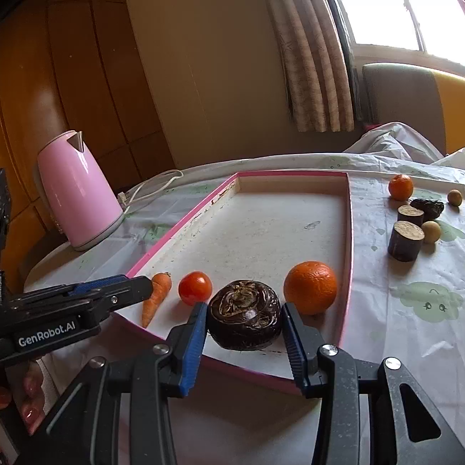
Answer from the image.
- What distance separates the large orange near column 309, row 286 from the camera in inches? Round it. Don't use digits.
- five inches
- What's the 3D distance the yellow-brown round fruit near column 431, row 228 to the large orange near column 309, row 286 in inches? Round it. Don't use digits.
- six inches
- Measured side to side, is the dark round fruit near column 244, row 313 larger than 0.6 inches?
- yes
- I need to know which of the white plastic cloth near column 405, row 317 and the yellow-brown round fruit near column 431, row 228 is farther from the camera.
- the yellow-brown round fruit
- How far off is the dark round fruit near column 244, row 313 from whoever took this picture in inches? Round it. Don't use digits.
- four inches
